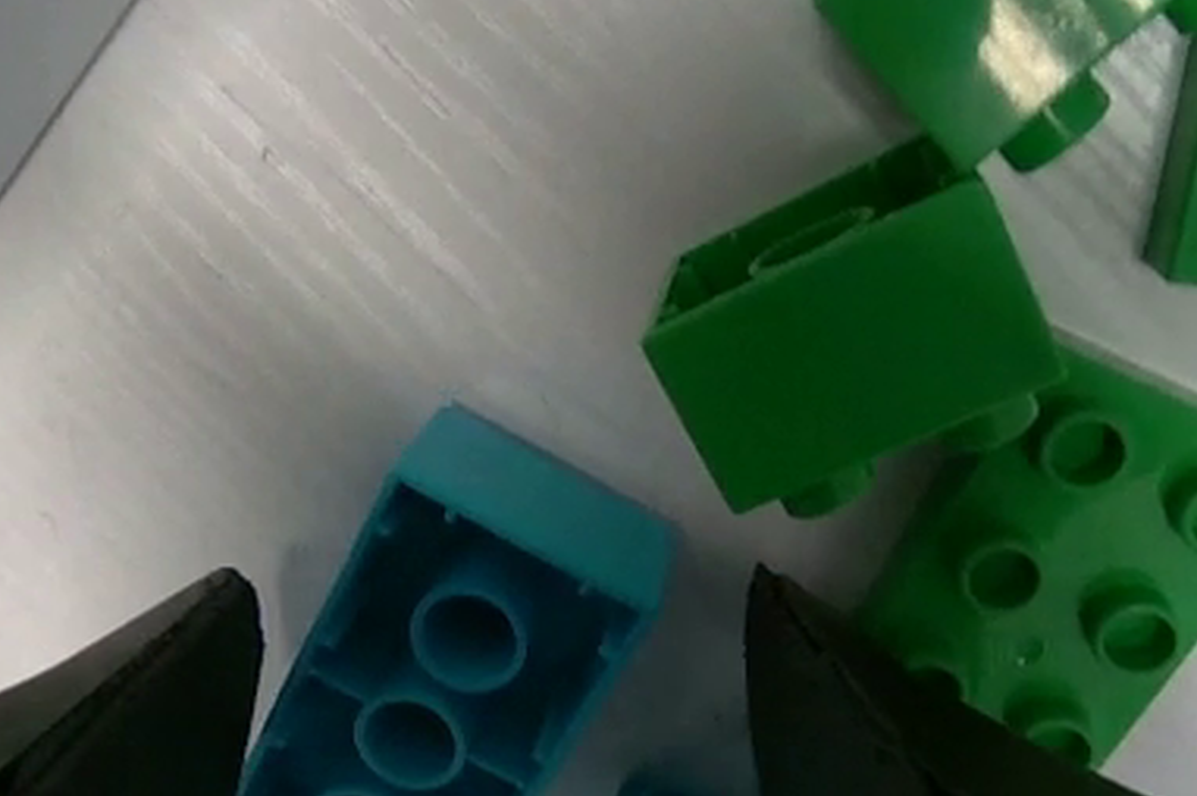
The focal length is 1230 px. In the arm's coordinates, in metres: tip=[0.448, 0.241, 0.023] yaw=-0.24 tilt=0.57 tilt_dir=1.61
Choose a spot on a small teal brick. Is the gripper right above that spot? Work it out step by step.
Small teal brick: at (499, 587)
Going straight down, the gripper lands at: (500, 600)
Error right in the image ≈ 0.003 m
Error up in the image ≈ 0.009 m
Image right, in the arm's axes = (cos(yaw), sin(yaw)) = (cos(-0.24), sin(-0.24)) = (0.971, -0.238)
Image up, in the arm's axes = (-sin(yaw), cos(yaw)) = (0.238, 0.971)
Move = error right × image right + error up × image up = 0.003 × (0.971, -0.238) + 0.009 × (0.238, 0.971) = (0.005, 0.008) m
Target = tip + move = (0.448, 0.241) + (0.005, 0.008) = (0.453, 0.249) m
Distance to move = √(0.005² + 0.008²) = 0.009 m
Lined up (within 0.02 m)? 0.009 < 0.02, so yes
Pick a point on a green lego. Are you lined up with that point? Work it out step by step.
Green lego: at (1063, 562)
Going straight down, the gripper lands at: (500, 600)
Error right in the image ≈ 0.062 m
Error up in the image ≈ 0.013 m
Image right, in the arm's axes = (cos(yaw), sin(yaw)) = (cos(-0.24), sin(-0.24)) = (0.971, -0.238)
Image up, in the arm's axes = (-sin(yaw), cos(yaw)) = (0.238, 0.971)
Move = error right × image right + error up × image up = 0.062 × (0.971, -0.238) + 0.013 × (0.238, 0.971) = (0.063, -0.002) m
Target = tip + move = (0.448, 0.241) + (0.063, -0.002) = (0.511, 0.239) m
Distance to move = √(0.063² + (-0.002)²) = 0.063 m
Lined up (within 0.02 m)? 0.063 ≥ 0.02, so no
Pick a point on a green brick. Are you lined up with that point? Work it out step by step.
Green brick: at (869, 321)
Going straight down, the gripper lands at: (500, 600)
Error right in the image ≈ 0.038 m
Error up in the image ≈ 0.042 m
Image right, in the arm's axes = (cos(yaw), sin(yaw)) = (cos(-0.24), sin(-0.24)) = (0.971, -0.238)
Image up, in the arm's axes = (-sin(yaw), cos(yaw)) = (0.238, 0.971)
Move = error right × image right + error up × image up = 0.038 × (0.971, -0.238) + 0.042 × (0.238, 0.971) = (0.047, 0.032) m
Target = tip + move = (0.448, 0.241) + (0.047, 0.032) = (0.495, 0.273) m
Distance to move = √(0.047² + 0.032²) = 0.057 m
Lined up (within 0.02 m)? 0.057 ≥ 0.02, so no
